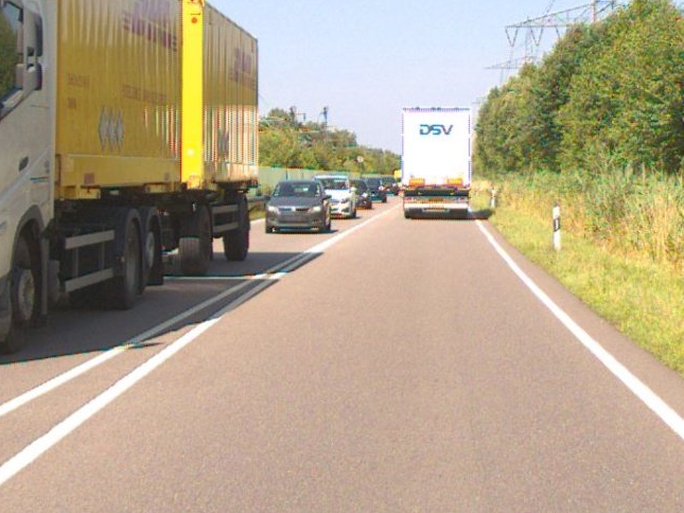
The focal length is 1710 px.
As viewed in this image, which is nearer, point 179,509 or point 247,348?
point 179,509

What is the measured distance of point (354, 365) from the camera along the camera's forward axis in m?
14.1

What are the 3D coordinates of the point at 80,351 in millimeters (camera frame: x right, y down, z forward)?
(-2294, 788, 15299)

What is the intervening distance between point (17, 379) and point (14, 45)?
399 cm

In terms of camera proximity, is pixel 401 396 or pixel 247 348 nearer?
pixel 401 396

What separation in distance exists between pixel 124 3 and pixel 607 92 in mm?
39490

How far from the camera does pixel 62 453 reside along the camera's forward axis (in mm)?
9717

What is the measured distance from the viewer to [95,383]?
13.0 meters

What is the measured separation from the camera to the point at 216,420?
11053mm

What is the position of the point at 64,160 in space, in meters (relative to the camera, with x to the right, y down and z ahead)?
(-2.60, -0.86, 16.30)

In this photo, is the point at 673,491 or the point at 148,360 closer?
the point at 673,491

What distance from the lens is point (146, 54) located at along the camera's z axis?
20.5 meters

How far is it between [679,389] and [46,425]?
4.60 metres

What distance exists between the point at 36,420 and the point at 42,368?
312cm

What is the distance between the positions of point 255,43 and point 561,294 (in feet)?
36.6

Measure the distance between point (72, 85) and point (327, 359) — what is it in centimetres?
396

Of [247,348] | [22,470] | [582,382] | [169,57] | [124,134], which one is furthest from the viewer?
[169,57]

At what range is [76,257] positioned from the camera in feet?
57.2

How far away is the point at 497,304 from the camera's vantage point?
21.0 meters

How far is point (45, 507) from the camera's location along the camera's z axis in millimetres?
8175

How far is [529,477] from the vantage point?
29.0ft

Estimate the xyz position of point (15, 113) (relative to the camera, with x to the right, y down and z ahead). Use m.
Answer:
(-2.79, -1.17, 14.84)

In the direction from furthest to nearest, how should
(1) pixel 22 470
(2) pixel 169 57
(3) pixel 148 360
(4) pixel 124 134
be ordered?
1. (2) pixel 169 57
2. (4) pixel 124 134
3. (3) pixel 148 360
4. (1) pixel 22 470
